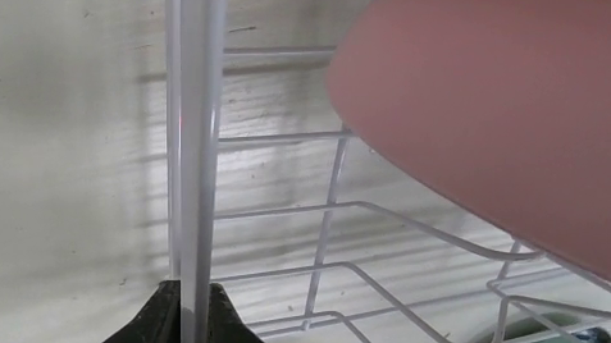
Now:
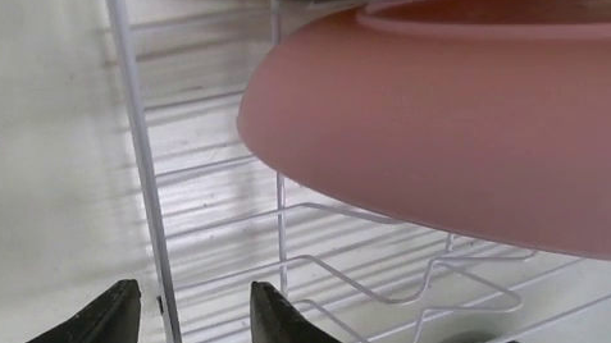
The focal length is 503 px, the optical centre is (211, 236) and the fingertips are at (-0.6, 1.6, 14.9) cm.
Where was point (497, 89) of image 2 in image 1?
out of view
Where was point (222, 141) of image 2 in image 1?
[273, 109]
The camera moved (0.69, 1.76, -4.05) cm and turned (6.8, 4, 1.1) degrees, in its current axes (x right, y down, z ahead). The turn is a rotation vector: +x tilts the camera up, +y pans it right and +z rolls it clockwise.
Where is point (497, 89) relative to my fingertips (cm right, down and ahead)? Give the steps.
Match in image 1: out of view, so can't triangulate
Depth ≈ 8.8 cm
Right of the camera = (x - centre x) * depth / focal length = (497 - 211) * 8.8 / 503 = 5.0 cm
Down from the camera = (y - centre y) * depth / focal length = (89 - 236) * 8.8 / 503 = -2.6 cm
Offset = (right, down, depth) - fingertips = (5.0, -2.6, 8.8) - (-0.6, 1.6, 14.9) = (5.6, -4.2, -6.1) cm
Between the fingers? no
